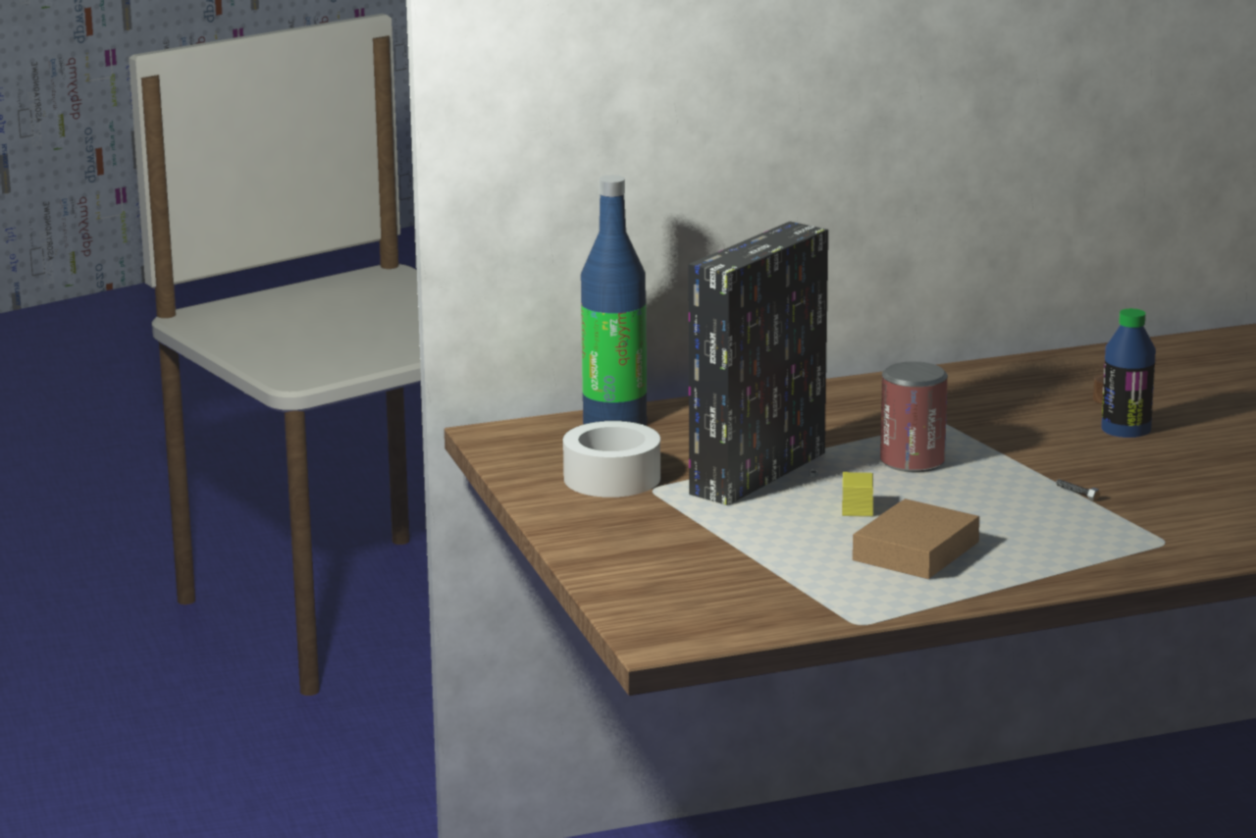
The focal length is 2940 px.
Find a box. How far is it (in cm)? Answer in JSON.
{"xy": [757, 361], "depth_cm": 322.8}
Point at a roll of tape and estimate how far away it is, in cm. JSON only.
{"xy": [611, 458], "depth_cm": 325.6}
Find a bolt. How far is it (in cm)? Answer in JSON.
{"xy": [1090, 493], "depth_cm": 324.5}
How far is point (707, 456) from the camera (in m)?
3.241
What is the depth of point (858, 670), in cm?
383.4
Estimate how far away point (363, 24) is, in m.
4.347
